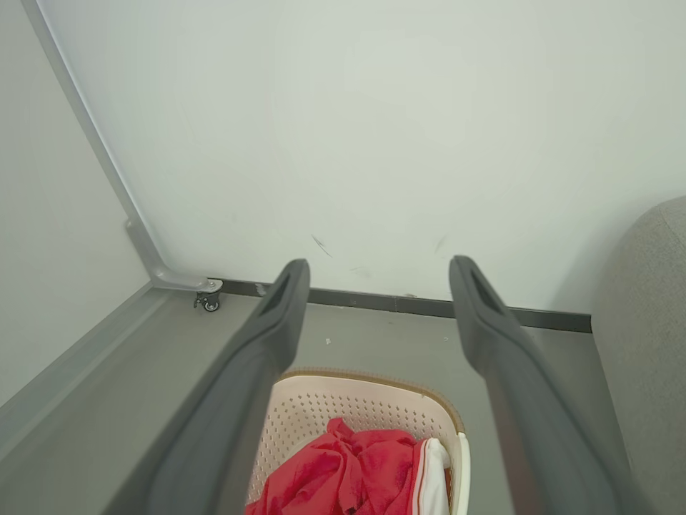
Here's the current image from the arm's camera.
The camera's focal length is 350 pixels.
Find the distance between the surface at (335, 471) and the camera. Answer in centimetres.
41.4 centimeters.
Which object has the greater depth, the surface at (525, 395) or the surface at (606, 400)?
The surface at (606, 400).
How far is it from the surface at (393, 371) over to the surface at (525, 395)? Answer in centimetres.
63.2 centimeters.
